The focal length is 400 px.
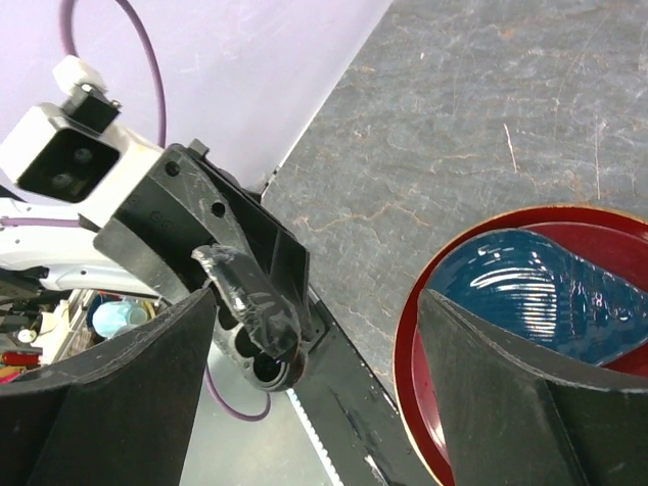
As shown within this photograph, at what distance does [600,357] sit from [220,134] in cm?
67.6

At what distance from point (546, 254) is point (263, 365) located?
0.308 m

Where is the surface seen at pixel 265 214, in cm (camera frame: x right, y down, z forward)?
(-3.5, -1.7, 24.1)

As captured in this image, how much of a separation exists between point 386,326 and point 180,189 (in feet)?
1.178

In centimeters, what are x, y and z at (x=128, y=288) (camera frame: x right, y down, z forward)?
(-24.1, 5.6, 48.7)

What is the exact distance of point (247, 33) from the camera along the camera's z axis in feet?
2.228

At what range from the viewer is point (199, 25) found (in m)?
0.638

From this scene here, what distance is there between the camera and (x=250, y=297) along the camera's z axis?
16.2 centimetres

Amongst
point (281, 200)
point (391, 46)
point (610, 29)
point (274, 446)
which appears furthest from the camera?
point (281, 200)

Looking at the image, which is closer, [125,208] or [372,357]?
[125,208]

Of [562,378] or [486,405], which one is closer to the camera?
[562,378]

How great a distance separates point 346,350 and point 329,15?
595mm

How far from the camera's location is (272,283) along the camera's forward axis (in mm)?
199

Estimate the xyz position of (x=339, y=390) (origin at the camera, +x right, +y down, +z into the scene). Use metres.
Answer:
(0.021, 0.193, 0.522)

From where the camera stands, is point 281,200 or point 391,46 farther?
point 281,200

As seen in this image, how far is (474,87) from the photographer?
20.55 inches

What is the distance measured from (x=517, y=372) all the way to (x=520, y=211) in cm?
37.3

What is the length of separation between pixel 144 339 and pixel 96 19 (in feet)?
2.146

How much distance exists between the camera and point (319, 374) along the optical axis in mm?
552

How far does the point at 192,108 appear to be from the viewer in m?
0.706

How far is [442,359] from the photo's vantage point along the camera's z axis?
120 millimetres

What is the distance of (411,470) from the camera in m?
0.427

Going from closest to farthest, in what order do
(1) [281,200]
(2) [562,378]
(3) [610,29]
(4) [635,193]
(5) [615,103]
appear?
(2) [562,378] < (4) [635,193] < (5) [615,103] < (3) [610,29] < (1) [281,200]
